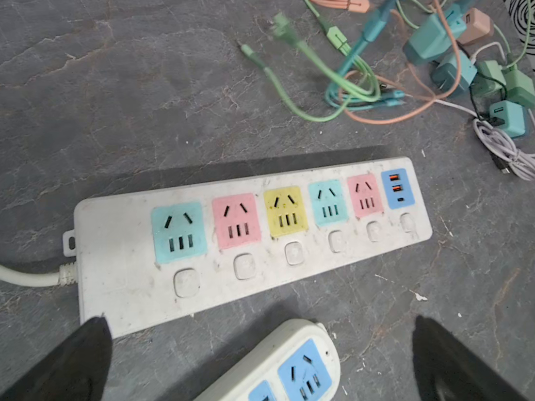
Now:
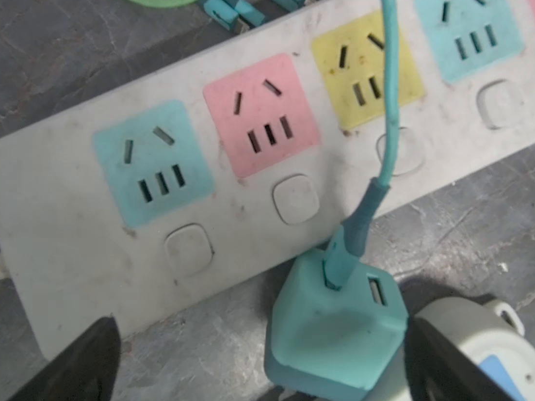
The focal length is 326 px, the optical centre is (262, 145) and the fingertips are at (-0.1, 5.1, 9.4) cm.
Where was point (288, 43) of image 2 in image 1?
[254, 189]
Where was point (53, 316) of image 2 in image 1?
[101, 308]
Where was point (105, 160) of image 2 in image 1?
[155, 223]
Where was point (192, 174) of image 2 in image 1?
[197, 241]
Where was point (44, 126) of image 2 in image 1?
[128, 197]
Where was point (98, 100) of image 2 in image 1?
[159, 191]
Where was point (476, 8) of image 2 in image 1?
[331, 196]
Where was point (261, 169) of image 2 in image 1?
[231, 247]
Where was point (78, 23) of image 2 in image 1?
[139, 142]
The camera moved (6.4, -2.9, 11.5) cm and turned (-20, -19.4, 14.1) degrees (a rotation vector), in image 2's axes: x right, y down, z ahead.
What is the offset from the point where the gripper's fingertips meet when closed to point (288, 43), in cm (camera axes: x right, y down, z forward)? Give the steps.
Match in image 1: (254, 189)
Lens distortion: small
Corrected for the turn = (254, 189) rotated by (20, 19.4, -14.1) degrees = (366, 59)
Disparity in x = 366 - 288 = 78 px
Pixels from centre = 366 - 262 = 104 px
Depth = (focal length * move right - pixels from centre * move ahead) / disparity = (326 * 6.4 - 104 * 11.5) / 78 = (2086.4 - 1196) / 78 = 890.4 / 78 = 11.4 cm
Right of the camera ≈ 0.9 cm
Down from the camera ≈ -3.3 cm
From the fingertips = (right, down, depth) - fingertips = (0.9, -3.3, 11.4) - (-0.1, 5.1, 9.4) = (1.0, -8.4, 2.0) cm
If I closed now, would that point be between the fingertips? no
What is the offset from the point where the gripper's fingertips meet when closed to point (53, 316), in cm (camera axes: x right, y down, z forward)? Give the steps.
Match in image 1: (101, 308)
Lens distortion: small
Corrected for the turn = (101, 308) rotated by (20, 19.4, -14.1) degrees = (255, 191)
Disparity in x = 255 - 53 = 202 px
Pixels from centre = 255 - 262 = -7 px
Depth = (focal length * move right - pixels from centre * move ahead) / disparity = (326 * 6.4 - (-7) * 11.5) / 202 = (2086.4 - (-80.5)) / 202 = 2166.9 / 202 = 10.7 cm
Right of the camera ≈ -6.9 cm
Down from the camera ≈ 5.3 cm
From the fingertips = (right, down, depth) - fingertips = (-6.9, 5.3, 10.7) - (-0.1, 5.1, 9.4) = (-6.8, 0.2, 1.3) cm
If I closed now, would that point be between the fingertips? no
